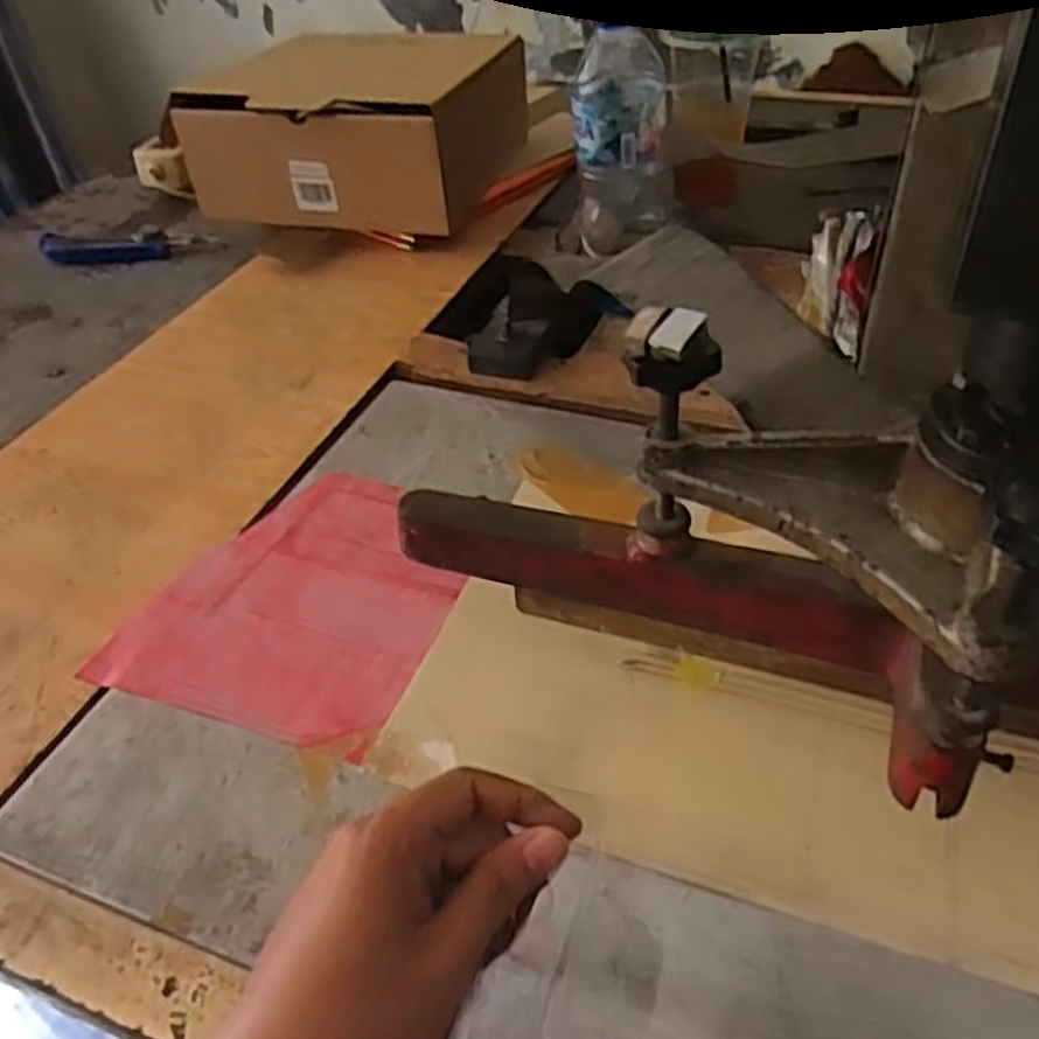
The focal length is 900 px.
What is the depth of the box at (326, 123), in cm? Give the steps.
Edges: (169, 120), (528, 120)
Real size ≈ 35.5 cm
Size in the image = 528 - 169 = 359 px
Distance = focal length * real size / size in the image = 900 * 35.5 / 359 = 89.0 cm
